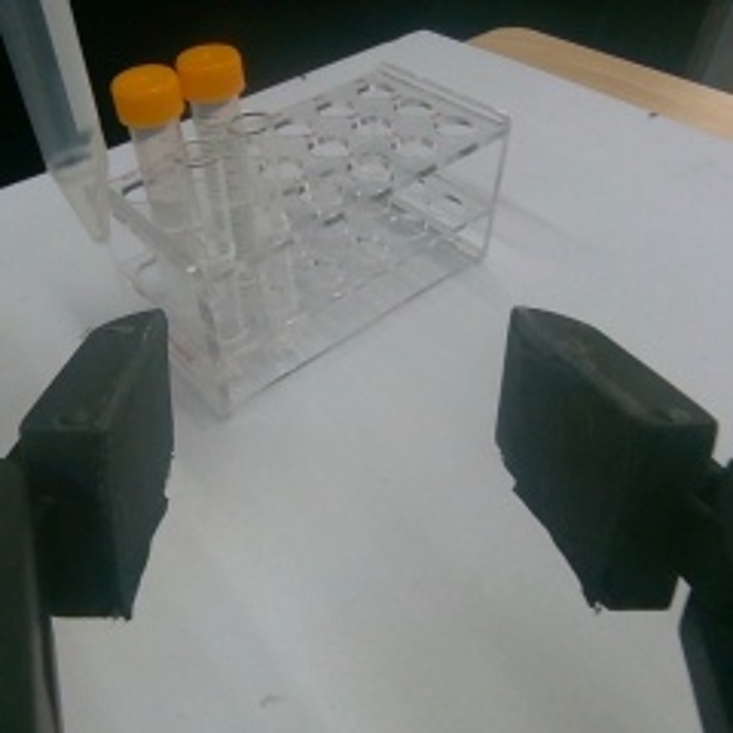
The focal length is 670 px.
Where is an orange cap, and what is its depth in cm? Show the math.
Pixel: (212, 74)
Endpoints: (178, 73), (242, 73)
Size in pixels = 242 - 178 = 64 px
Real size ≈ 2.0 cm
Distance from the camera = focal length · real size / size in pixels = 670 · 2.0 / 64 = 20.9 cm
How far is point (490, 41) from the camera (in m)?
0.552
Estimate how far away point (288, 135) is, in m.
0.278
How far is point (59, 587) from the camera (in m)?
0.080
